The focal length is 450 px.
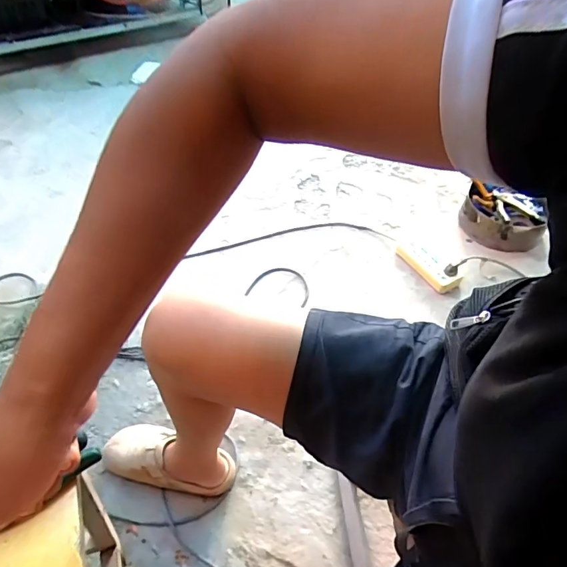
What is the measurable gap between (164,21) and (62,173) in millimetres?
889

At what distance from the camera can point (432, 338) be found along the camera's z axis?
51.0 centimetres

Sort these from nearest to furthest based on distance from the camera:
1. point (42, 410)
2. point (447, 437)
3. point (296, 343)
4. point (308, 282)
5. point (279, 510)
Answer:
1. point (42, 410)
2. point (447, 437)
3. point (296, 343)
4. point (279, 510)
5. point (308, 282)

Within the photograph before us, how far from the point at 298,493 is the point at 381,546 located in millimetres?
166

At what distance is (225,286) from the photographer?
111.9cm

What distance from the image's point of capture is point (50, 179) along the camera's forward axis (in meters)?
1.401

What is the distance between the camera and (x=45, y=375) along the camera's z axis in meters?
0.231

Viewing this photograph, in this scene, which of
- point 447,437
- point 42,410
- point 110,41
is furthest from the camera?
point 110,41

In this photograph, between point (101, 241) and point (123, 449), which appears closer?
point (101, 241)

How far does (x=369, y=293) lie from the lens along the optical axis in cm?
115.6

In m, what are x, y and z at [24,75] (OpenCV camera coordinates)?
(-0.980, -0.787, 1.684)

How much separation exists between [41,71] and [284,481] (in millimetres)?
1728

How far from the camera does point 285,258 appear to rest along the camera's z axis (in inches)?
46.64

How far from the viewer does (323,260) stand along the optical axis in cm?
120.9

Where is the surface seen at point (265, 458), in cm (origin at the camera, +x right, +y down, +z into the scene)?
(-3.5, 34.2, 87.0)

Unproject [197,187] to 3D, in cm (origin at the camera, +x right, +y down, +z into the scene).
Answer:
(-4.8, -5.4, 24.9)

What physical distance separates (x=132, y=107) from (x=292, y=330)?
299 mm

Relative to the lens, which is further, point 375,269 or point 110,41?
point 110,41

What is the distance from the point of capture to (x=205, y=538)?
764 mm

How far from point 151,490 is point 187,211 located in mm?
721

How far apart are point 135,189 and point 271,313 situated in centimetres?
88.8

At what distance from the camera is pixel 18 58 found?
1.698 metres

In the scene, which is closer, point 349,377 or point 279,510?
point 349,377
